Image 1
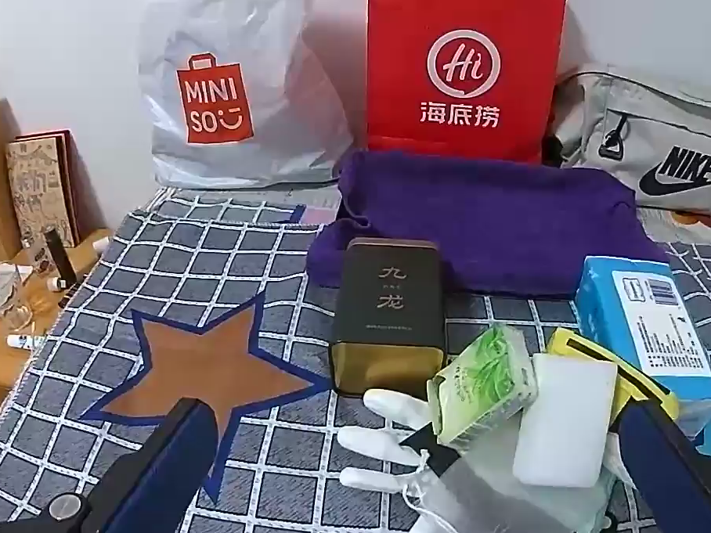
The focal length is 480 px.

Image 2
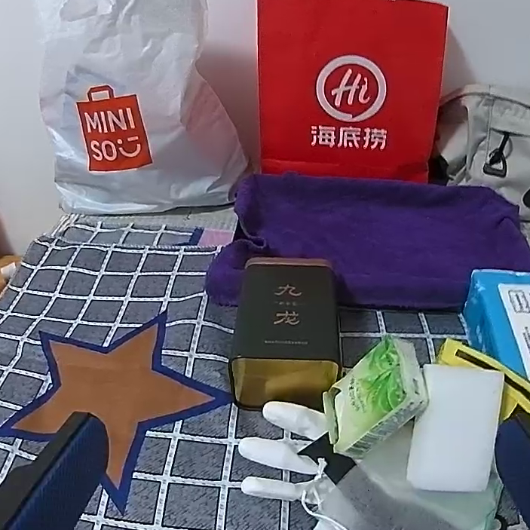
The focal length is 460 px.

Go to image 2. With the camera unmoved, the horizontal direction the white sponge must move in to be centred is left.
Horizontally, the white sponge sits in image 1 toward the right.
